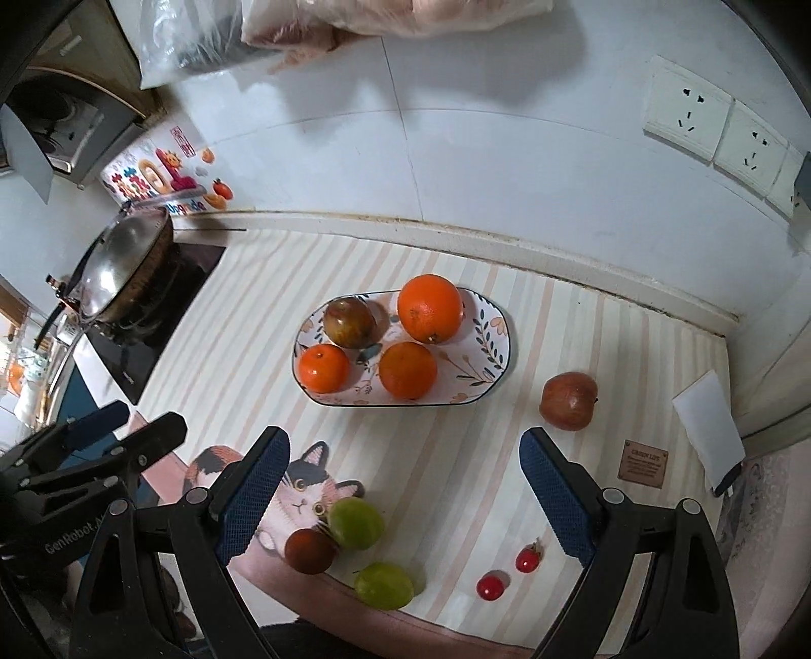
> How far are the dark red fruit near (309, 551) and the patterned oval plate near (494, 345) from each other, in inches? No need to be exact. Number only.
12
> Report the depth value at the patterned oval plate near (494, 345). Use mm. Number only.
367
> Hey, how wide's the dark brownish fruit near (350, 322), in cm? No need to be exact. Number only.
7
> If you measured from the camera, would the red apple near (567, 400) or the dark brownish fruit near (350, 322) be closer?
red apple
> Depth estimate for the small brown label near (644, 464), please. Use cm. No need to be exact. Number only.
27
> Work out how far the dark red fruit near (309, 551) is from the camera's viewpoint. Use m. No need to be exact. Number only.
0.26
